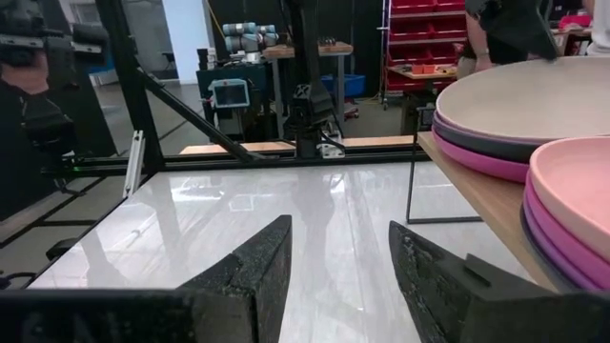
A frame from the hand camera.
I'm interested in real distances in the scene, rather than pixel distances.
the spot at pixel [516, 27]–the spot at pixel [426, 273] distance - 0.40 metres
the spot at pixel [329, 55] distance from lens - 2.55 metres
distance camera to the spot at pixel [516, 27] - 0.35 metres
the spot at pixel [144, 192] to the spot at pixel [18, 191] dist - 2.15 metres
